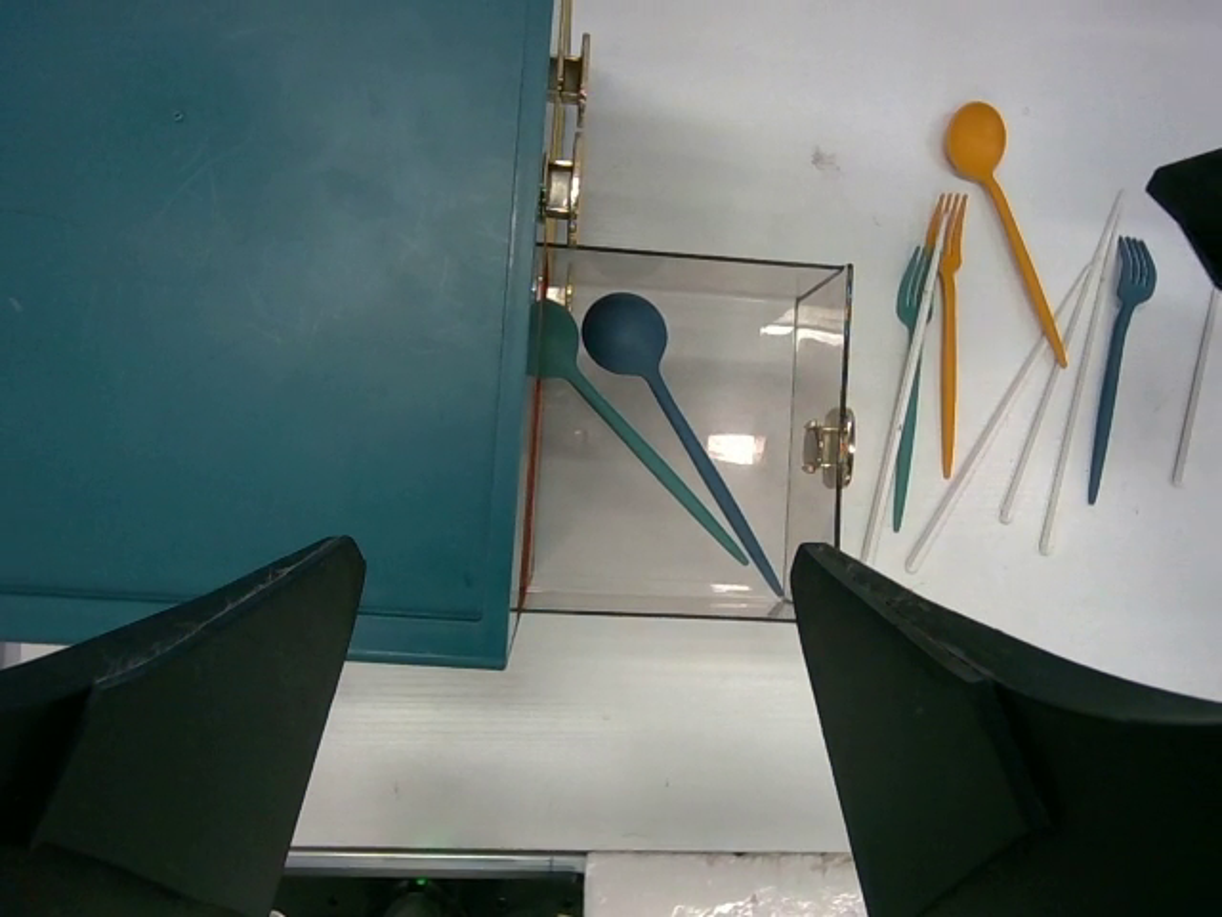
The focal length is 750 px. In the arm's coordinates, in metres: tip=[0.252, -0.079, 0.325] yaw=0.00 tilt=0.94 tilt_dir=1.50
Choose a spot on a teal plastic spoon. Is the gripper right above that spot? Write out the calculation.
Teal plastic spoon: pixel (659, 470)
Where the gripper would land: (553, 527)
Gap right in the image ≈ 0.054 m
Gap up in the image ≈ 0.031 m
Image right, in the arm's axes = (cos(yaw), sin(yaw)) = (cos(0.00), sin(0.00)) = (1.000, 0.000)
Image up, in the arm's axes = (-sin(yaw), cos(yaw)) = (0.000, 1.000)
Move = gap right × image right + gap up × image up = 0.054 × (1.000, 0.000) + 0.031 × (0.000, 1.000) = (0.054, 0.031) m
New position = tip + move = (0.252, -0.079) + (0.054, 0.031) = (0.306, -0.048) m
Length of the move = √(0.054² + 0.031²) = 0.062 m
Lined up (within 0.02 m)? 0.062 ≥ 0.02, so no
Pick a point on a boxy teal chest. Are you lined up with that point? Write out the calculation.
Boxy teal chest: pixel (249, 287)
Where the gripper would land: (553, 527)
Gap right in the image ≈ -0.097 m
Gap up in the image ≈ 0.078 m
Image right, in the arm's axes = (cos(yaw), sin(yaw)) = (cos(0.00), sin(0.00)) = (1.000, 0.000)
Image up, in the arm's axes = (-sin(yaw), cos(yaw)) = (0.000, 1.000)
Move = gap right × image right + gap up × image up = -0.097 × (1.000, 0.000) + 0.078 × (0.000, 1.000) = (-0.097, 0.078) m
New position = tip + move = (0.252, -0.079) + (-0.097, 0.078) = (0.155, -0.001) m
Length of the move = √((-0.097)² + 0.078²) = 0.124 m
Lined up (within 0.02 m)? 0.124 ≥ 0.02, so no
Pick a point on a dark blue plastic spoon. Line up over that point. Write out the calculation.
Dark blue plastic spoon: pixel (625, 337)
Where the gripper would land: (553, 527)
Gap right in the image ≈ 0.033 m
Gap up in the image ≈ 0.095 m
Image right, in the arm's axes = (cos(yaw), sin(yaw)) = (cos(0.00), sin(0.00)) = (1.000, 0.000)
Image up, in the arm's axes = (-sin(yaw), cos(yaw)) = (0.000, 1.000)
Move = gap right × image right + gap up × image up = 0.033 × (1.000, 0.000) + 0.095 × (0.000, 1.000) = (0.033, 0.095) m
New position = tip + move = (0.252, -0.079) + (0.033, 0.095) = (0.285, 0.016) m
Length of the move = √(0.033² + 0.095²) = 0.101 m
Lined up already (within 0.02 m)? 0.101 ≥ 0.02, so no
